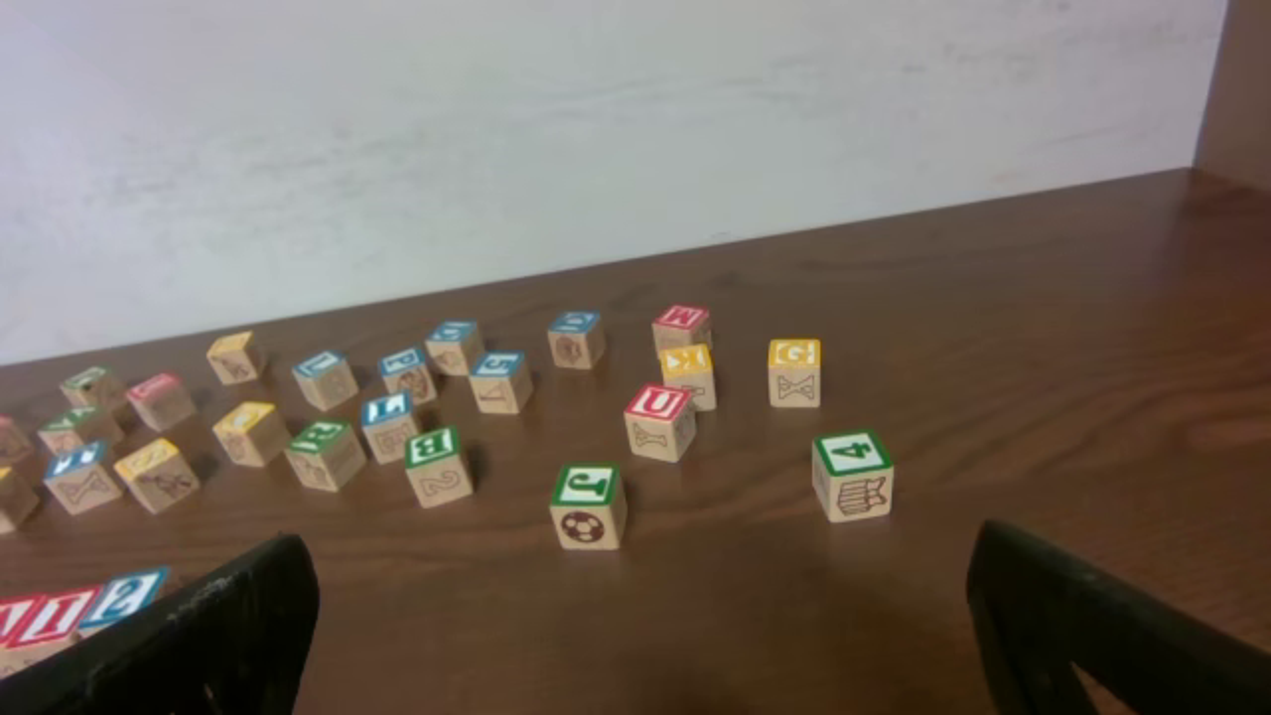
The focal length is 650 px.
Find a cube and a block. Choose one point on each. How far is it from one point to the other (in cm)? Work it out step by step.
Cube: at (439, 477), depth ≈ 35.8 cm
Block: at (854, 473), depth ≈ 29.8 cm
Offset in the image plane ≈ 21.1 cm
Depth offset = 35.8 - 29.8 = 6.0 cm
Distance = √(offset in the image plane² + depth offset²) = √(21.1² + 6.0²) = 21.9 cm
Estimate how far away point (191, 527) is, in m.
0.381
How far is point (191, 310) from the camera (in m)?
0.627
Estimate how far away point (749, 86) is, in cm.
54.9
